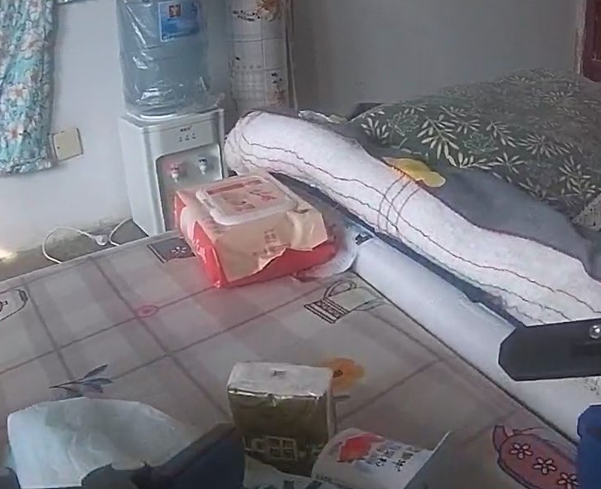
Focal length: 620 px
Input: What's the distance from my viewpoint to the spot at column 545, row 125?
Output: 655 mm.
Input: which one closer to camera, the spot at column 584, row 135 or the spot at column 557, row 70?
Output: The spot at column 584, row 135.
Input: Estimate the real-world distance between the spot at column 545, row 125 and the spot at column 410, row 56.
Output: 1736 mm.
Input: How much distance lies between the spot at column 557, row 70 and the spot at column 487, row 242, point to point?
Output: 533 mm.
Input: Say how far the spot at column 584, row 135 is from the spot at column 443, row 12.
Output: 1831 mm.
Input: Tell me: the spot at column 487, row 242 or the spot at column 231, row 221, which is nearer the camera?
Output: The spot at column 487, row 242.
